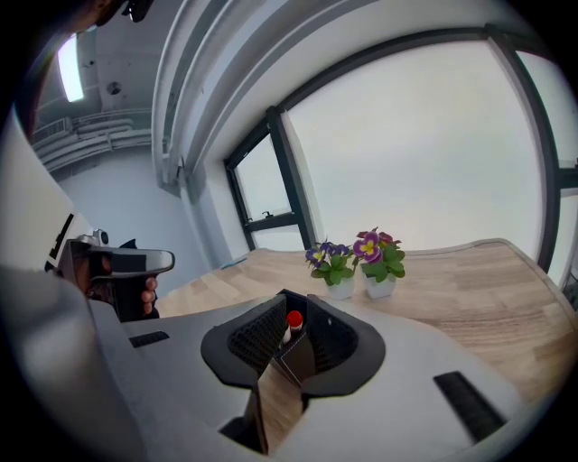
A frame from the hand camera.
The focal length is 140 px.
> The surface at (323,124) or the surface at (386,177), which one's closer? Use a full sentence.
Out of the surface at (386,177) and the surface at (323,124), closest to the camera is the surface at (386,177).
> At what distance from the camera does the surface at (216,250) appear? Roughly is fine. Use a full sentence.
The estimated depth of the surface at (216,250) from the camera is 180 cm.
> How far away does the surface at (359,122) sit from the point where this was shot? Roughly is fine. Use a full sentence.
The estimated depth of the surface at (359,122) from the camera is 61 cm.
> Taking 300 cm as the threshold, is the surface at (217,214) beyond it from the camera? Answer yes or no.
no
